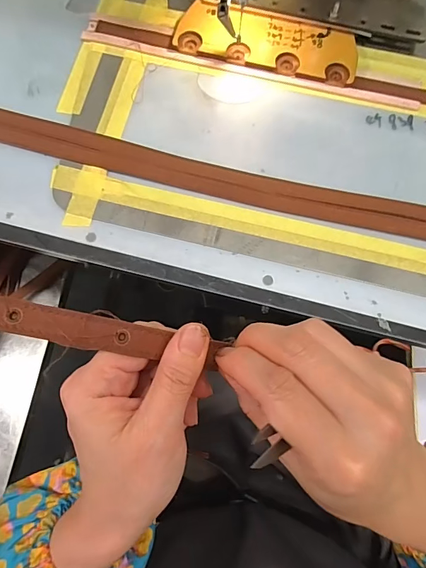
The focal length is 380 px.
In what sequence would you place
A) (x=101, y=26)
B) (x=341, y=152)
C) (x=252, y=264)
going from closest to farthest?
(x=252, y=264) → (x=341, y=152) → (x=101, y=26)

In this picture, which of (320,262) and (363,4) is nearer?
(320,262)

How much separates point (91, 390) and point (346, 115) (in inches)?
13.95

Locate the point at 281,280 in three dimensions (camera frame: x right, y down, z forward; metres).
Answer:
(0.058, -0.002, 0.332)

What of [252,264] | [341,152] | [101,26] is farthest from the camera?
[101,26]

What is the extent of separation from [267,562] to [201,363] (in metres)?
0.190

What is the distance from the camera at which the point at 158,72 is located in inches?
15.53

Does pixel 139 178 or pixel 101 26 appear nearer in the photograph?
pixel 139 178

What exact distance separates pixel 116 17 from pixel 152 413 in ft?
1.386

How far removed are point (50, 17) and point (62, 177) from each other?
198mm

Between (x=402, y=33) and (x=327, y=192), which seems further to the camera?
(x=402, y=33)

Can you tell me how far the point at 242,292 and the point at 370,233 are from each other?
0.129 meters

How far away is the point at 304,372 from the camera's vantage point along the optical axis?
0.160m

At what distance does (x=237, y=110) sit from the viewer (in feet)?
1.272

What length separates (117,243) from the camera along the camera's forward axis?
33.8 centimetres

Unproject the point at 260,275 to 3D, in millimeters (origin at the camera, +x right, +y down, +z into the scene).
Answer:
(40, -7, 332)

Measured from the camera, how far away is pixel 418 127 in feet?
1.271

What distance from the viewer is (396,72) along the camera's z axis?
16.05 inches

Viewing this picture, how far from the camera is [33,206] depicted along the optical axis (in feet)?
1.141

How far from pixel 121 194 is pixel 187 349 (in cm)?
21.6

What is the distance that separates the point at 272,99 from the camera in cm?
39.0

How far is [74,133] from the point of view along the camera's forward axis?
36.8 cm

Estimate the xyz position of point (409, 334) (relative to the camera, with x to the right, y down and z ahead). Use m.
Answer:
(0.163, 0.043, 0.322)
